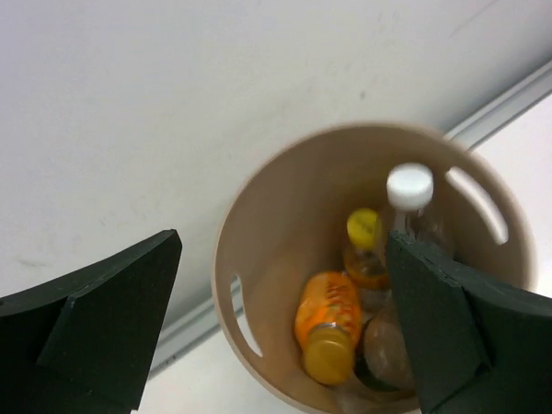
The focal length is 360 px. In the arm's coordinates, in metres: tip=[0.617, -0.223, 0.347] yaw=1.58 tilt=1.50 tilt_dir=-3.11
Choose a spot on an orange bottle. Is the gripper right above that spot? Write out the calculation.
Orange bottle: at (330, 326)
Going straight down, the gripper lands at: (353, 340)
Gap right in the picture: about -0.017 m
Gap up in the picture: about 0.012 m
Picture right, in the arm's axes = (cos(yaw), sin(yaw)) = (cos(1.58), sin(1.58)) = (-0.009, 1.000)
Picture up, in the arm's axes = (-sin(yaw), cos(yaw)) = (-1.000, -0.009)
Move = gap right * picture right + gap up * picture up = -0.017 * (-0.009, 1.000) + 0.012 * (-1.000, -0.009) = (-0.012, -0.017) m
Target = tip + move = (0.617, -0.223) + (-0.012, -0.017) = (0.605, -0.240) m
Distance to move = sqrt((-0.012)^2 + (-0.017)^2) = 0.021 m
Lined up (within 0.02 m)? 0.021 >= 0.02, so no
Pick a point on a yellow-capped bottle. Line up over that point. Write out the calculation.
Yellow-capped bottle: at (365, 247)
Going straight down, the gripper lands at: (353, 340)
Gap right in the picture: about 0.021 m
Gap up in the picture: about 0.078 m
Picture right, in the arm's axes = (cos(yaw), sin(yaw)) = (cos(1.58), sin(1.58)) = (-0.009, 1.000)
Picture up, in the arm's axes = (-sin(yaw), cos(yaw)) = (-1.000, -0.009)
Move = gap right * picture right + gap up * picture up = 0.021 * (-0.009, 1.000) + 0.078 * (-1.000, -0.009) = (-0.078, 0.020) m
Target = tip + move = (0.617, -0.223) + (-0.078, 0.020) = (0.539, -0.203) m
Distance to move = sqrt((-0.078)^2 + 0.020^2) = 0.081 m
Lined up before moving (within 0.02 m)? 0.081 >= 0.02, so no
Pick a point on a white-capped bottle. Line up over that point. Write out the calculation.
White-capped bottle: at (410, 189)
Going straight down, the gripper lands at: (353, 340)
Gap right in the picture: about 0.064 m
Gap up in the picture: about 0.071 m
Picture right, in the arm's axes = (cos(yaw), sin(yaw)) = (cos(1.58), sin(1.58)) = (-0.009, 1.000)
Picture up, in the arm's axes = (-sin(yaw), cos(yaw)) = (-1.000, -0.009)
Move = gap right * picture right + gap up * picture up = 0.064 * (-0.009, 1.000) + 0.071 * (-1.000, -0.009) = (-0.072, 0.063) m
Target = tip + move = (0.617, -0.223) + (-0.072, 0.063) = (0.545, -0.160) m
Distance to move = sqrt((-0.072)^2 + 0.063^2) = 0.096 m
Lined up before moving (within 0.02 m)? 0.096 >= 0.02, so no
